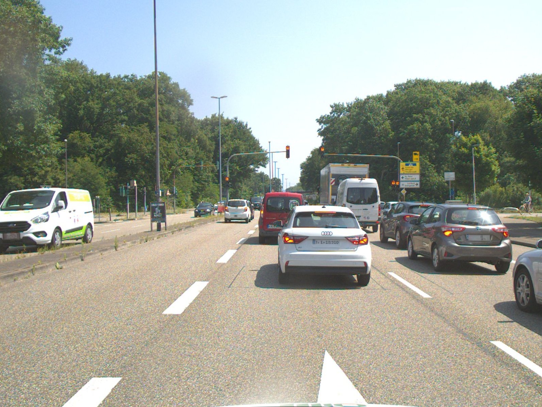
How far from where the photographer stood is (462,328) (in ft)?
22.1

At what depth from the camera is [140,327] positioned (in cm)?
667

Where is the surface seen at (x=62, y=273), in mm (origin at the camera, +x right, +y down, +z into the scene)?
(-4195, 1345, 11207)

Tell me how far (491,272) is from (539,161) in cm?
2039

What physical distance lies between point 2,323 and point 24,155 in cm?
3897

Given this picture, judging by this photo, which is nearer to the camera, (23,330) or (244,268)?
(23,330)

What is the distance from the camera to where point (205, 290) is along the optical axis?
927cm

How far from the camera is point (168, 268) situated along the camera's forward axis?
12.2 m

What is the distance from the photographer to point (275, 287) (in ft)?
32.0

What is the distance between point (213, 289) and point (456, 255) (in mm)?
5641

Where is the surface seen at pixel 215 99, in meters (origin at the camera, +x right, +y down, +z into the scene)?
(-4.95, -8.93, 49.47)

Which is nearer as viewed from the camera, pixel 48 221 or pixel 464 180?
pixel 48 221

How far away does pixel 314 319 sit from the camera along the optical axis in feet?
23.5

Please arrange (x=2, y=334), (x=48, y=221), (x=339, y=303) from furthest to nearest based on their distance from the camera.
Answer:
(x=48, y=221) > (x=339, y=303) > (x=2, y=334)

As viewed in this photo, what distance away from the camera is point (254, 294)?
897 centimetres

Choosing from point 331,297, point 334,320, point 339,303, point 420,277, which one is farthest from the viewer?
point 420,277

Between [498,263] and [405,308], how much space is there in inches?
213

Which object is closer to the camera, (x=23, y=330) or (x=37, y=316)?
(x=23, y=330)

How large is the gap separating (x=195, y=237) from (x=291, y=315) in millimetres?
15208

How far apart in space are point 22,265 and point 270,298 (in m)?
5.66

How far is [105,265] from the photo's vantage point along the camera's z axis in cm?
1271

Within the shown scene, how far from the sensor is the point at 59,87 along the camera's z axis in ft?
141

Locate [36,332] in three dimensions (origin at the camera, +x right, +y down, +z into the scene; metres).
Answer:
(-2.67, 1.39, 6.35)
